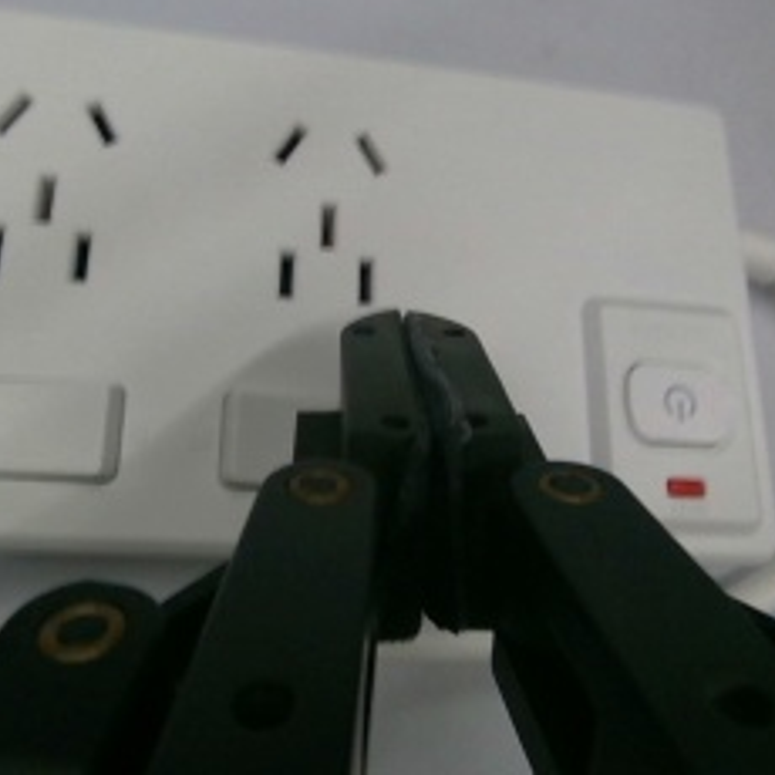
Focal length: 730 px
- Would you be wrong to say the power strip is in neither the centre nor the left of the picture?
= yes
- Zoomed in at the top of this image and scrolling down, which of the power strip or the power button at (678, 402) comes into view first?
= the power strip
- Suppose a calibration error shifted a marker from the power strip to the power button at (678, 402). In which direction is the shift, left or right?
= right
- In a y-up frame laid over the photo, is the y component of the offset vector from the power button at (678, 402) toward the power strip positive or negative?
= positive
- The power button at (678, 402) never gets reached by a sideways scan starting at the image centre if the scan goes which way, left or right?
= left
